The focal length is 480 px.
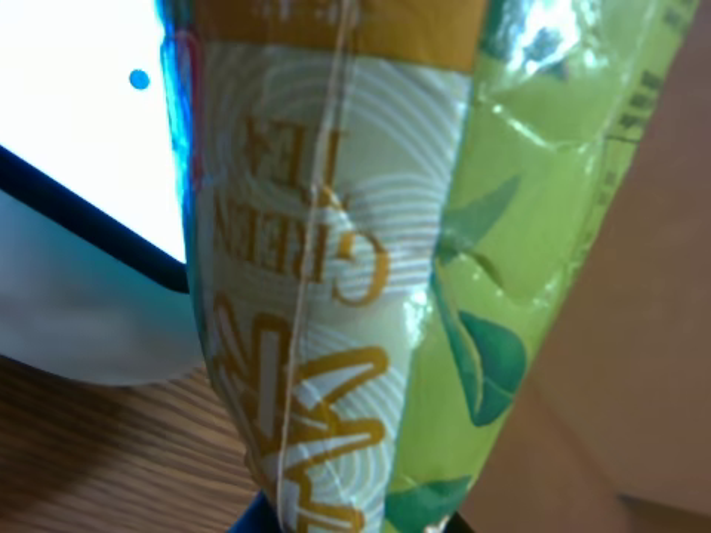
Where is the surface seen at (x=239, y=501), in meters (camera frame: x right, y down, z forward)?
(-0.046, 0.092, 0.188)

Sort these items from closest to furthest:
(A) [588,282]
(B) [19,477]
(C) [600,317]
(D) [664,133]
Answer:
(B) [19,477], (D) [664,133], (A) [588,282], (C) [600,317]

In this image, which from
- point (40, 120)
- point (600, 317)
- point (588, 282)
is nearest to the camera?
point (40, 120)

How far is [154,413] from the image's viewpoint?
6.50 inches

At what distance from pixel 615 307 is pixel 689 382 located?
0.11 metres

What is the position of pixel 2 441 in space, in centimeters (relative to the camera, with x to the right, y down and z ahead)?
(-9.9, 4.9, 13.2)

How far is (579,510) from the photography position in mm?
482

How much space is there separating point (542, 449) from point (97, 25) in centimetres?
44.7

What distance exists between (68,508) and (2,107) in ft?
0.40

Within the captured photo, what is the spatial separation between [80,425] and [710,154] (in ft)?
0.84

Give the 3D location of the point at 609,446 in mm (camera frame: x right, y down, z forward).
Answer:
(265, 188, 501)

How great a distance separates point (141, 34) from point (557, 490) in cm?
48.4

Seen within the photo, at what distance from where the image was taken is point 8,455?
133 mm

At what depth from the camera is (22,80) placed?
0.08 meters

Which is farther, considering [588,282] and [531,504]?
[531,504]

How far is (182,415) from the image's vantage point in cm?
17.3

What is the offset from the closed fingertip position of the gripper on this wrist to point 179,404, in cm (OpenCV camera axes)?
(-6.2, 1.6, 7.8)

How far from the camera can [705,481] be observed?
48.3 centimetres

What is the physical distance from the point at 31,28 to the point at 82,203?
1.20 inches

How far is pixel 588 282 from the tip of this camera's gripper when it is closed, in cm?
25.1

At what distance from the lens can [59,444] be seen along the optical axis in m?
0.14

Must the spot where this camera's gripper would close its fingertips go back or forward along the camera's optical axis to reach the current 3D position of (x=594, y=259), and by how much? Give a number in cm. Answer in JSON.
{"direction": "forward", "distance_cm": 18.4}

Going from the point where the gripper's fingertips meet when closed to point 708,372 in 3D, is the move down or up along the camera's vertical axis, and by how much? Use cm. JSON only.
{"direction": "down", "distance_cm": 3.9}

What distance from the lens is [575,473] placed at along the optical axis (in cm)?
48.0

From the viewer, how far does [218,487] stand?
18.2cm

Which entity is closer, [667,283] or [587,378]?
[667,283]
